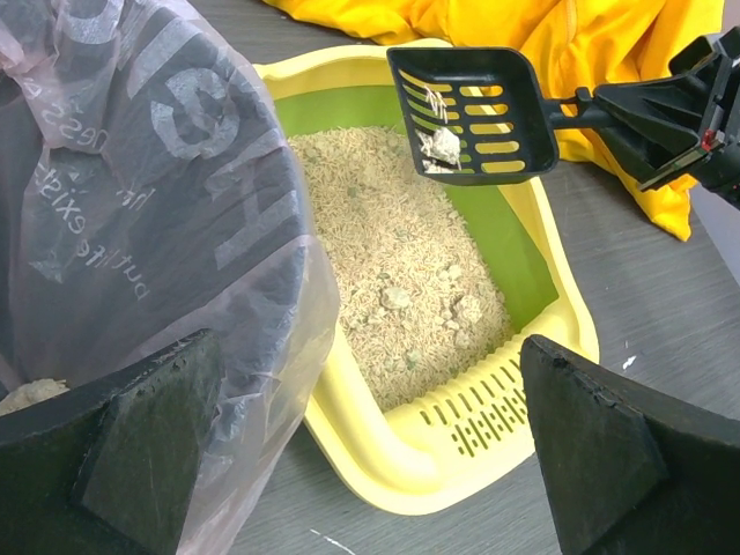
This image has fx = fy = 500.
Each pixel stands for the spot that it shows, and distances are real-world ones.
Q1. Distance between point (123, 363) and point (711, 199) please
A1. 0.788 meters

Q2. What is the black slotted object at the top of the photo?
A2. A litter scoop

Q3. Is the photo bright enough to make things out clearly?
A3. Yes, it's well lit

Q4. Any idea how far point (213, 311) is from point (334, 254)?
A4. 0.288 meters

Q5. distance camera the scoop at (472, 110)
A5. 0.357 meters

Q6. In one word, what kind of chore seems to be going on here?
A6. Cleaning

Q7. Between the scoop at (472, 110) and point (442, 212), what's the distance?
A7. 0.171 meters

